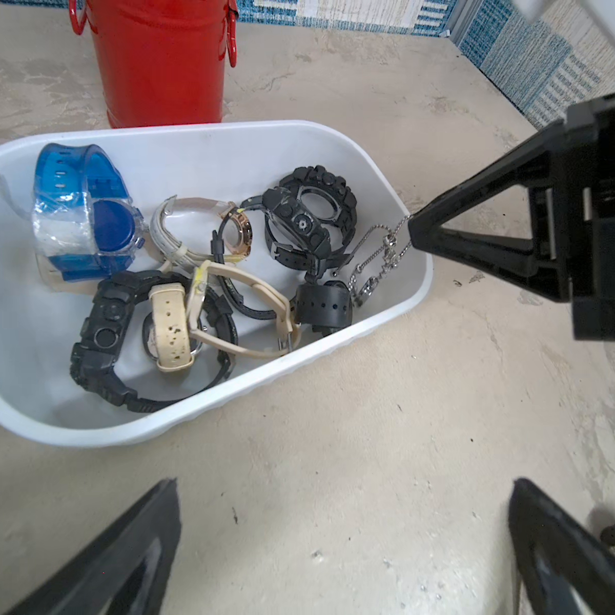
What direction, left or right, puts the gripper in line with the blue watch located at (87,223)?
left
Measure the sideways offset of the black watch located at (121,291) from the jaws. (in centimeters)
10.9 centimeters left
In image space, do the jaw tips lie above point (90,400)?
no
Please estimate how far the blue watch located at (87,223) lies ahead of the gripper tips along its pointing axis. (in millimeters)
92 millimeters
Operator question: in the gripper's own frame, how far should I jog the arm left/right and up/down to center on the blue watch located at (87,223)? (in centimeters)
11.8 centimeters left / 4.6 centimeters up
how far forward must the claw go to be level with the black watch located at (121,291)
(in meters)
0.089 meters
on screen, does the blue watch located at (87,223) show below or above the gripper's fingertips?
above
